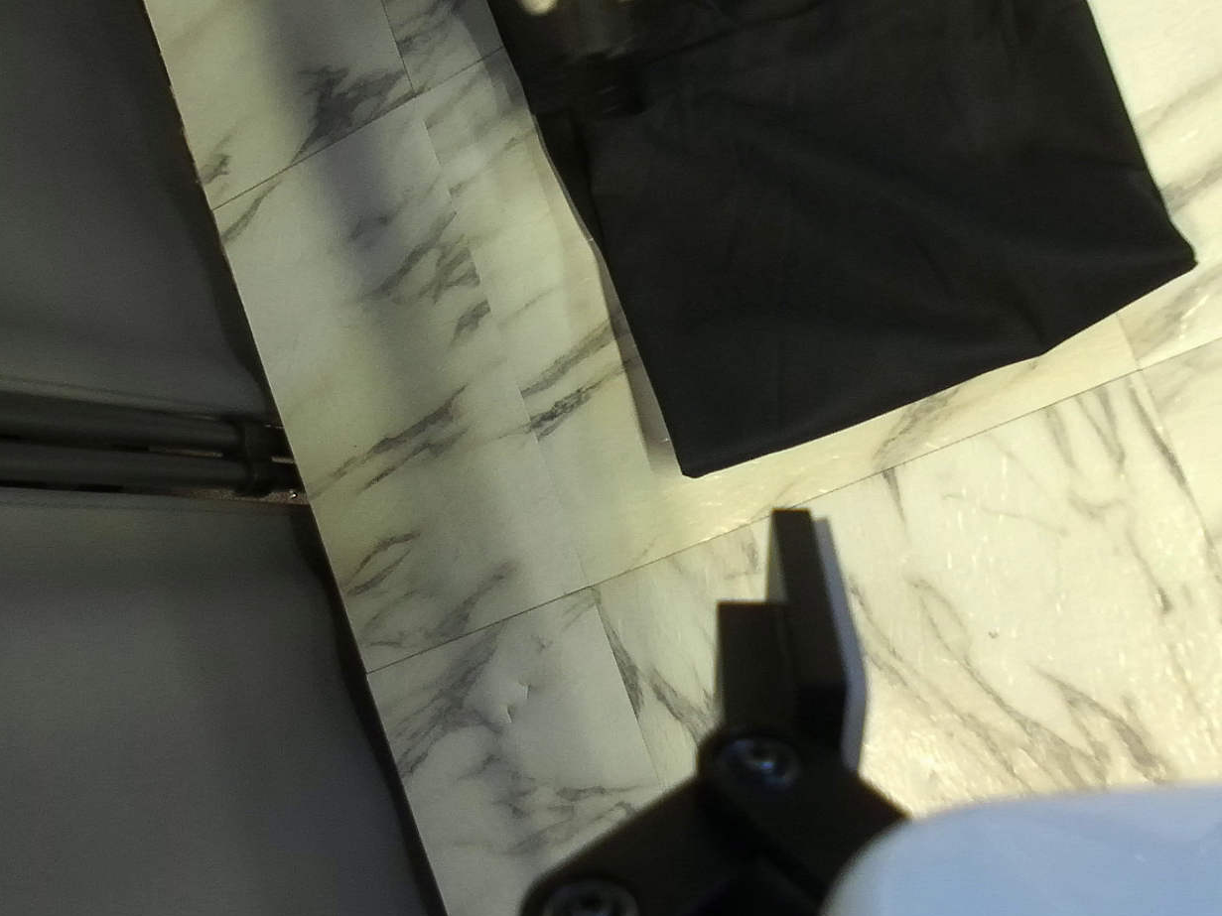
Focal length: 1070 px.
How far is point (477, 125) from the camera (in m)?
0.622
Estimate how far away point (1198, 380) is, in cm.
51.2
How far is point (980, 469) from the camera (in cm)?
54.3
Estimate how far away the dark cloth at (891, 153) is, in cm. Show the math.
Physical size ≈ 26.5 cm
Endpoints: (610, 270), (1107, 65)
Size in pixels = sqrt((1107 - 610)^2 + (270 - 65)^2) = 538 px
Distance = focal length * physical size / size in pixels = 1070 * 26.5 / 538 = 52.7 cm
